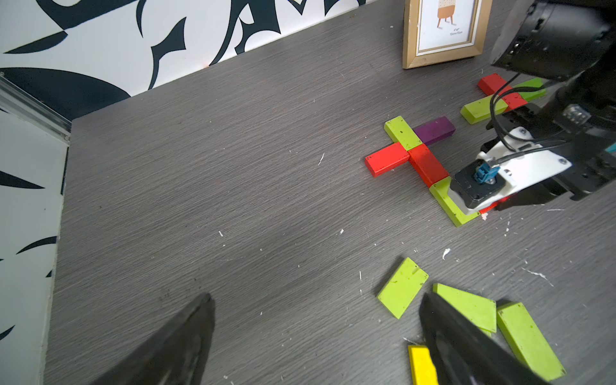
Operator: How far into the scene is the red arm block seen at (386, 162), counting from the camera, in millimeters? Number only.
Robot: 320
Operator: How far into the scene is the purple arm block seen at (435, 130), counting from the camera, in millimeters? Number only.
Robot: 336
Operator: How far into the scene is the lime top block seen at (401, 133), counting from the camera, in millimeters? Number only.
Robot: 336
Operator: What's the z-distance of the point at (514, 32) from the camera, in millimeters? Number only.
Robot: 160
